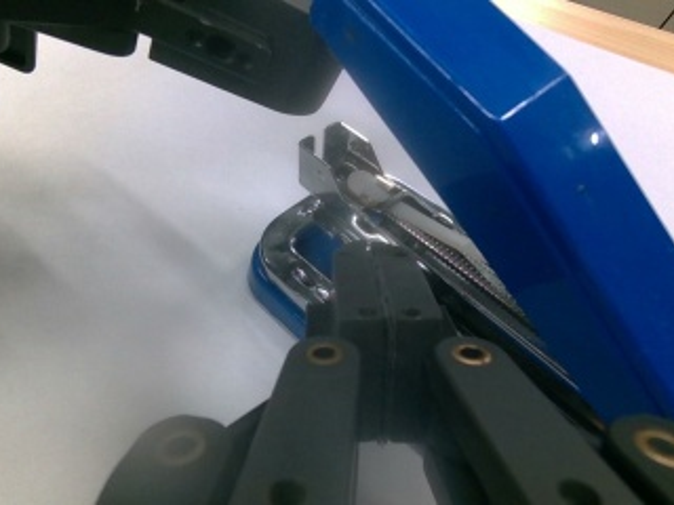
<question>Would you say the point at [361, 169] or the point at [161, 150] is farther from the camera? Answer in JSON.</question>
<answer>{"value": "point at [161, 150]"}</answer>
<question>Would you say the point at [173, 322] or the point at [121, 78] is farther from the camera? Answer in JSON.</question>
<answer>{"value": "point at [121, 78]"}</answer>
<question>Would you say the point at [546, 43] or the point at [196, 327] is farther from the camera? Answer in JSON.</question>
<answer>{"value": "point at [546, 43]"}</answer>
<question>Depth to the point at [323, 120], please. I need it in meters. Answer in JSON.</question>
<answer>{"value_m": 0.191}</answer>
